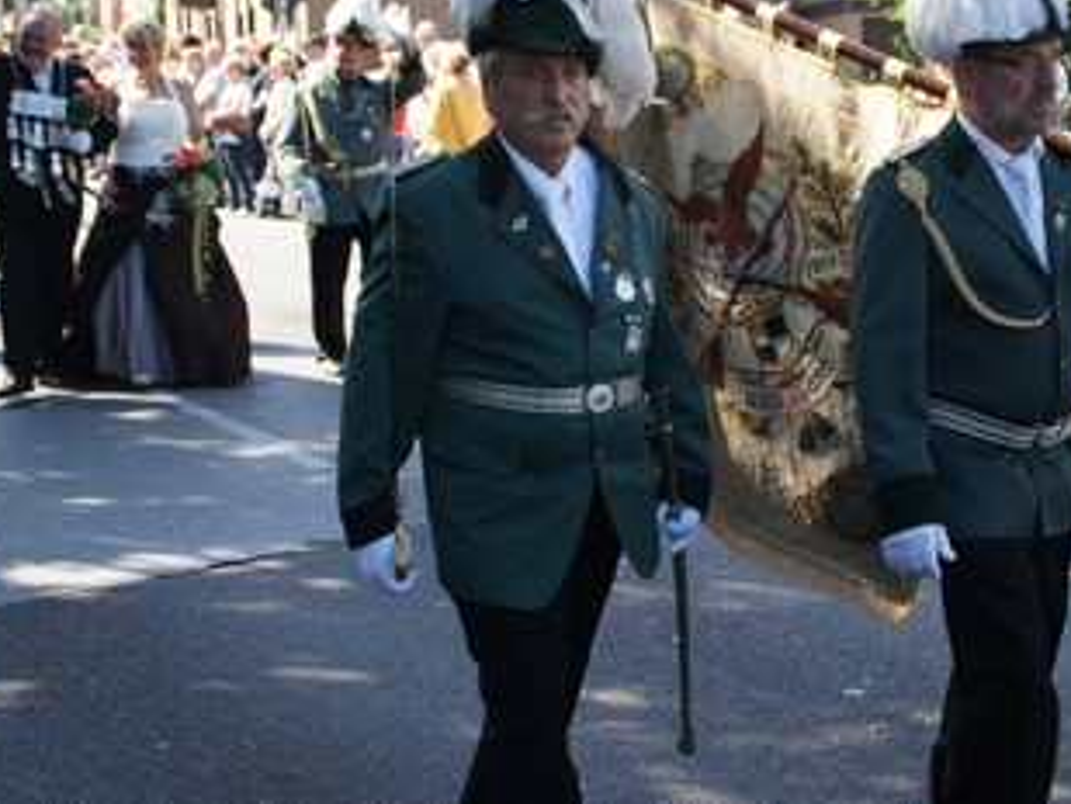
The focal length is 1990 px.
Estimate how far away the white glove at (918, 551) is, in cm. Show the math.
Endpoints: (881, 551), (954, 551)
Actual size ≈ 12.4 cm
Size in the image = 954 - 881 = 73 px
Depth = focal length · actual size / size in the image = 1990 · 12.4 / 73 = 338.0 cm
